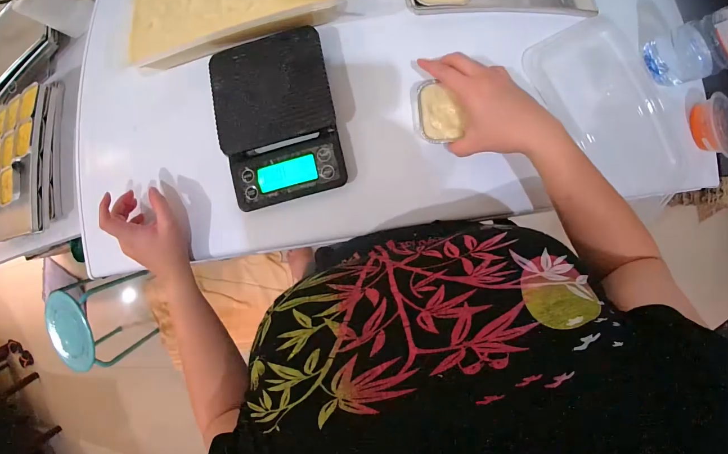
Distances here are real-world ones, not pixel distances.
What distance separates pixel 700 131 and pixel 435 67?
49.9cm

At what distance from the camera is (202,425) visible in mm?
328

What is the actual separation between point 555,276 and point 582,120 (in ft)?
0.960

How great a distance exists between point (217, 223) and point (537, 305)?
1.141 feet

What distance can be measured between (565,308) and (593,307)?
2.5 cm

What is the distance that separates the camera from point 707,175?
0.388m

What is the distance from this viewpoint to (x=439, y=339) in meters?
0.200

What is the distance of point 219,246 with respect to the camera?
390 mm

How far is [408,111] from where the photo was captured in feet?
1.254

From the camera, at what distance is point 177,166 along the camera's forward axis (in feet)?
1.260

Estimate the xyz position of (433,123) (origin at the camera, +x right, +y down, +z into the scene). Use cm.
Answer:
(7.4, -11.3, 36.0)

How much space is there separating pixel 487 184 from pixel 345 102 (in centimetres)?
19.3

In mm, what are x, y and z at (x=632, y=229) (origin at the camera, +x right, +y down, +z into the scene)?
(266, 0, 269)

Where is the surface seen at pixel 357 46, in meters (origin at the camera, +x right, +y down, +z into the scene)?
(-0.012, -0.217, 0.376)

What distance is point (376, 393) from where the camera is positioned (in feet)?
0.615

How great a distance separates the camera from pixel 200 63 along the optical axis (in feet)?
1.129

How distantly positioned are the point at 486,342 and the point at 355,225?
22.7cm

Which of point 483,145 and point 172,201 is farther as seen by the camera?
point 172,201

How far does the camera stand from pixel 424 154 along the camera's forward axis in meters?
0.387
